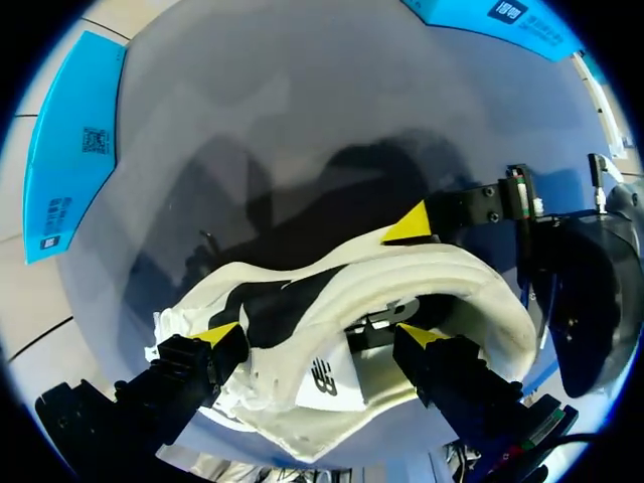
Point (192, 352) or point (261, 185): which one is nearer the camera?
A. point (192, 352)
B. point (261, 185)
A. point (192, 352)
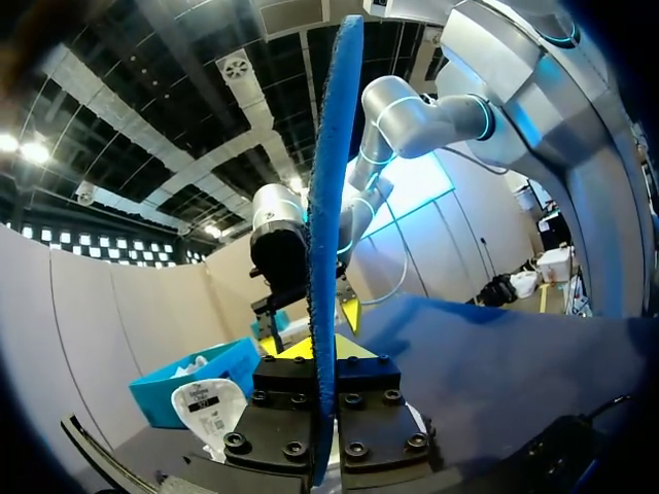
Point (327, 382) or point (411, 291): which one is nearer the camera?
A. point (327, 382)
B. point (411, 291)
A. point (327, 382)
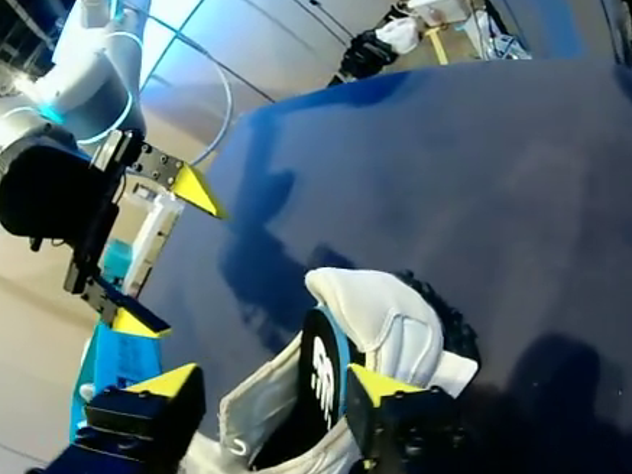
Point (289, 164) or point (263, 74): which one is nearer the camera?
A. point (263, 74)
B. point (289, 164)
B. point (289, 164)
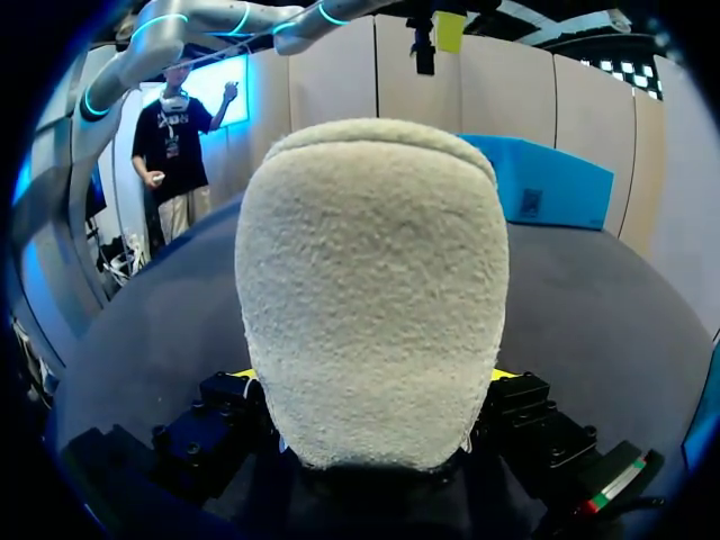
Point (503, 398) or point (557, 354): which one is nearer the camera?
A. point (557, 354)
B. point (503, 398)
B. point (503, 398)
